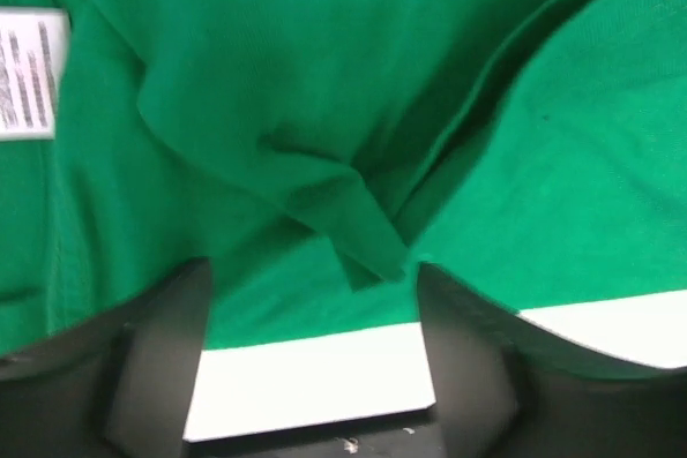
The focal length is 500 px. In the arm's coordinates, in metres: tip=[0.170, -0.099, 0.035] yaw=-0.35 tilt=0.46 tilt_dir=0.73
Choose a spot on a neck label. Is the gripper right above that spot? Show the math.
Neck label: at (6, 70)
Where the gripper would land: (298, 237)
Offset right in the picture ≈ -0.076 m
Offset up in the picture ≈ 0.056 m
Picture right, in the arm's axes = (cos(yaw), sin(yaw)) = (cos(-0.35), sin(-0.35)) = (0.939, -0.343)
Picture up, in the arm's axes = (-sin(yaw), cos(yaw)) = (0.343, 0.939)
Move = offset right × picture right + offset up × picture up = -0.076 × (0.939, -0.343) + 0.056 × (0.343, 0.939) = (-0.052, 0.079) m
Target = tip + move = (0.170, -0.099) + (-0.052, 0.079) = (0.118, -0.020) m
Distance to move = √((-0.052)² + 0.079²) = 0.095 m
Lined up (within 0.02 m)? 0.095 ≥ 0.02, so no
